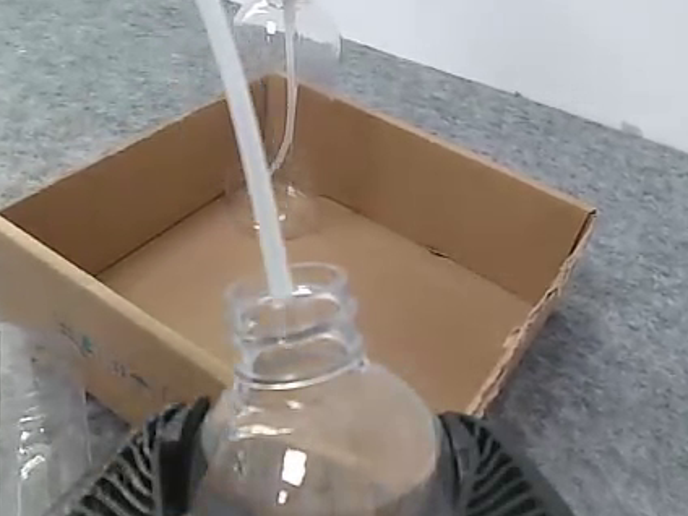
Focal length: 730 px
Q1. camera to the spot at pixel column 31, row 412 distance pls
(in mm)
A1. 239 millimetres from the camera.

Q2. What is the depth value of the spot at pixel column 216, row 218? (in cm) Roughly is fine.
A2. Somewhere near 33 centimetres.

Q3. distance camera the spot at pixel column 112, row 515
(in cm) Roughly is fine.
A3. 10 centimetres from the camera.

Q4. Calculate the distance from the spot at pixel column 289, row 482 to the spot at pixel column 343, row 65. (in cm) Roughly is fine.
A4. Close to 38 centimetres.

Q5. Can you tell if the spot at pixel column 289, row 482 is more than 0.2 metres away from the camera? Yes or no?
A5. No.

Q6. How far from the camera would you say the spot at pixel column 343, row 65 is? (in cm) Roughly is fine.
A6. Looks like 46 centimetres.

